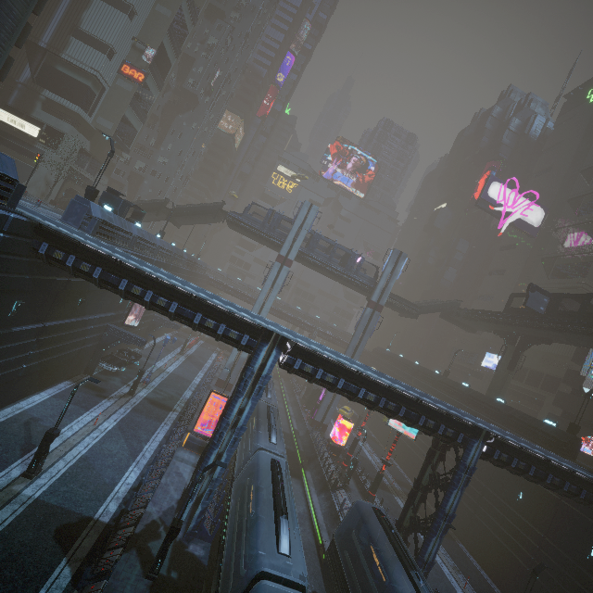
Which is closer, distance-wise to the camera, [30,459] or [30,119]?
[30,459]

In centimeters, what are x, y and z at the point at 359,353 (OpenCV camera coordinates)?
(862, 785, 4084)

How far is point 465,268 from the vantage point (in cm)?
7375

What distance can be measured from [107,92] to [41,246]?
1555 inches

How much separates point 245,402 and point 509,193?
6359 centimetres

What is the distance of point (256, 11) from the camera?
2376 inches

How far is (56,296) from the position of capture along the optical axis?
61.1 ft

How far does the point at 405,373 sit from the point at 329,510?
30.0 m

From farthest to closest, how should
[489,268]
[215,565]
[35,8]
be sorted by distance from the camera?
[489,268] > [35,8] > [215,565]

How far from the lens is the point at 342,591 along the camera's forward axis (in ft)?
50.2

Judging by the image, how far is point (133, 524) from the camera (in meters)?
14.3

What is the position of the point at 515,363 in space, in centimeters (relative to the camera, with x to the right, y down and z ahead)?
(2700, 828, 3653)

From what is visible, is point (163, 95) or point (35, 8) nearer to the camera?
point (35, 8)

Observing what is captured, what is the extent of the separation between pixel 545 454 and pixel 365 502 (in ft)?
38.2

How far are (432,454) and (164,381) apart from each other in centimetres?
2722

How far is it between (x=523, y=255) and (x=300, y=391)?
50.9m

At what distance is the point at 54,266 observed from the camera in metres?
15.6

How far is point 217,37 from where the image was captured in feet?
186

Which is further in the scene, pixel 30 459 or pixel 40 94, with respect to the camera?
pixel 40 94

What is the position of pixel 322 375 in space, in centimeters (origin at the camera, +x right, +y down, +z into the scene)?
(146, 438, 1638)

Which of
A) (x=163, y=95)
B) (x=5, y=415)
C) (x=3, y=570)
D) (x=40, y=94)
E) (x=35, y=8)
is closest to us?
(x=3, y=570)

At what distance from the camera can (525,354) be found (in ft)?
159

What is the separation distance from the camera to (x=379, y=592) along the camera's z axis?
1397 cm
